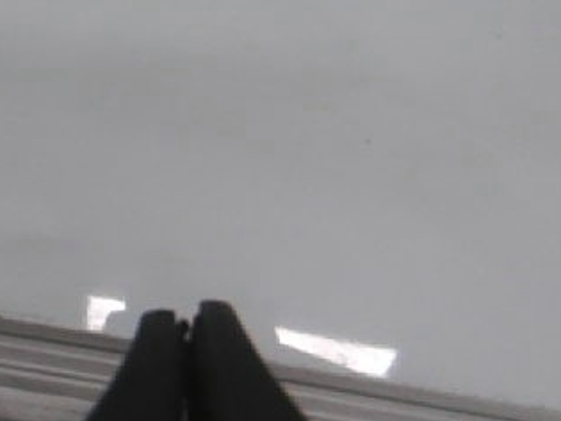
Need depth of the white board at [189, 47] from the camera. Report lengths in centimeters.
18.1

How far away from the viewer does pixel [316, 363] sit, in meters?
0.179

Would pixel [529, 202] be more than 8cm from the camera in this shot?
Yes

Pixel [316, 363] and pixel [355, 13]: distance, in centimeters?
7.3

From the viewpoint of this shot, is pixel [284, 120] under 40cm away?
Yes

